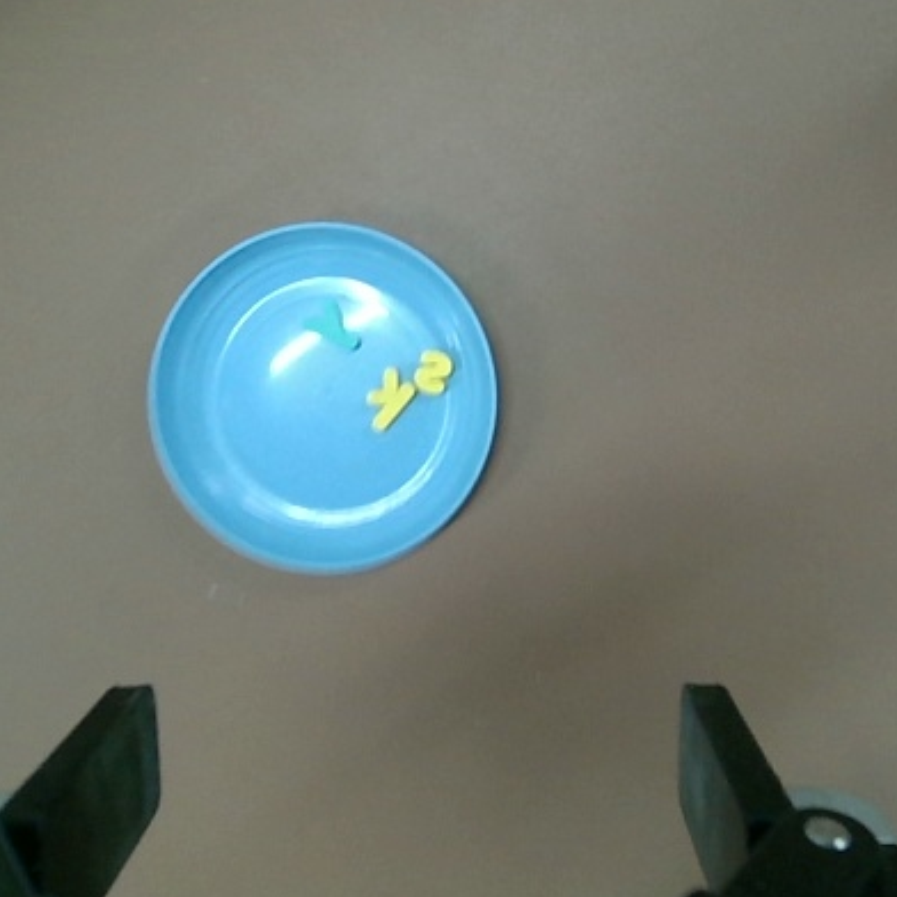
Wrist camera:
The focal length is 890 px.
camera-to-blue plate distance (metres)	0.518
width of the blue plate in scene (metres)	0.198
